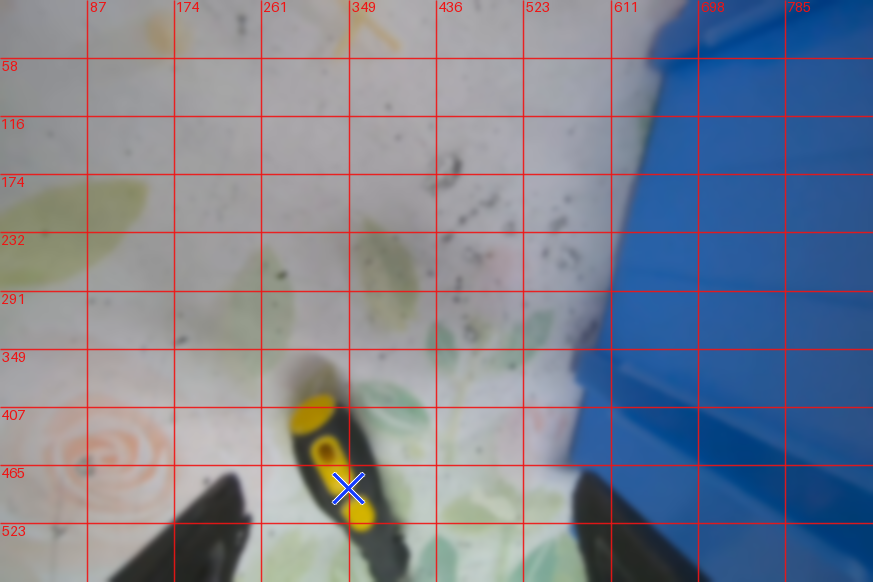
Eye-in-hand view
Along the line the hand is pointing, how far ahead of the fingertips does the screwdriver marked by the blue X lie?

2.5 centimetres.

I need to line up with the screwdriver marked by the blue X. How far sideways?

Left: 2.2 centimetres.

